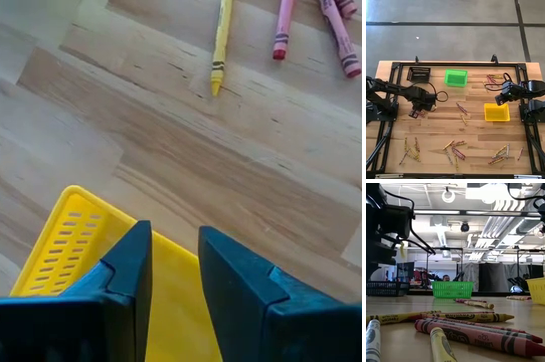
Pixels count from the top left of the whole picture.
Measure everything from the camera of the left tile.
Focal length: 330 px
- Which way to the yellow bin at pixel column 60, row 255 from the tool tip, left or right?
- Left.
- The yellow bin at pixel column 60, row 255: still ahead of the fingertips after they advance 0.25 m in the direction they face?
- No.
